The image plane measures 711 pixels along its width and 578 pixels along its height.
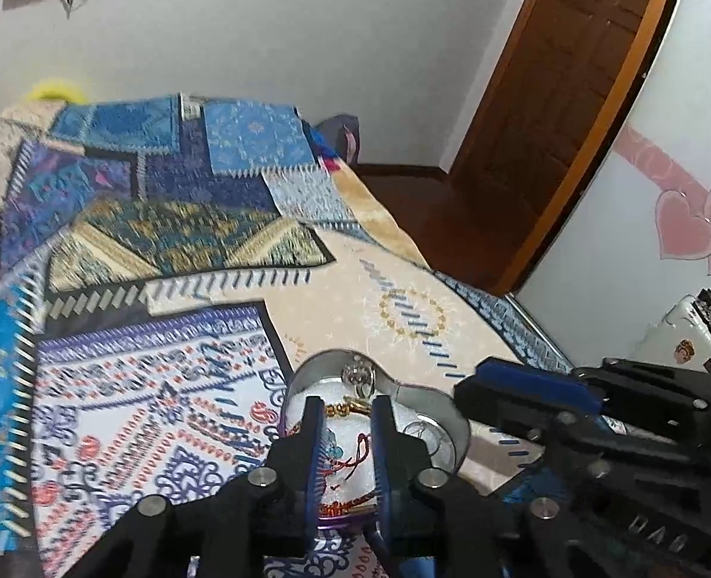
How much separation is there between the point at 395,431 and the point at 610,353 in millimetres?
1204

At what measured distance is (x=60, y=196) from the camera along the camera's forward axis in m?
0.321

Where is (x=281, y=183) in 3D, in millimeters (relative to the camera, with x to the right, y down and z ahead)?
(-121, -176, 579)

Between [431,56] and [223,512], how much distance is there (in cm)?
196.4

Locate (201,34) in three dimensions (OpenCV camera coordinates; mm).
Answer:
(-532, -908, 962)

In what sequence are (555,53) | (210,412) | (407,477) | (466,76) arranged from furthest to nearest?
(466,76) → (555,53) → (210,412) → (407,477)

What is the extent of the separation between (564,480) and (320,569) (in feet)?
0.402

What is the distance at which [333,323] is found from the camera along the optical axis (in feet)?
0.850

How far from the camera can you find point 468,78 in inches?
69.38

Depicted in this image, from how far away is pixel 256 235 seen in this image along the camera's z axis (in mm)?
308

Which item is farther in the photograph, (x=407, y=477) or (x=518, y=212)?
(x=518, y=212)

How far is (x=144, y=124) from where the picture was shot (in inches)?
21.84

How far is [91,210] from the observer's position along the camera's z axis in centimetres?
25.3

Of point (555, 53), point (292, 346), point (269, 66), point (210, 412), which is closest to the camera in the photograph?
point (210, 412)

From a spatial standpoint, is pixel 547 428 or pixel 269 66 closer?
pixel 547 428

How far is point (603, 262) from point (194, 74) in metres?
1.526

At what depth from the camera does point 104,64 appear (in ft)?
2.708

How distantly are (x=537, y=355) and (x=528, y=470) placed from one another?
12.0 cm

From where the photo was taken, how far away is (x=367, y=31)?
1285 millimetres

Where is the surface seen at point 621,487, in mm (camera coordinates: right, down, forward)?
(72, 51, 67)

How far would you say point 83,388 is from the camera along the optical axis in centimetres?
16.9

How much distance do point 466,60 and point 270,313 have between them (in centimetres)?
200.4

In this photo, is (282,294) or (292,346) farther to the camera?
(282,294)
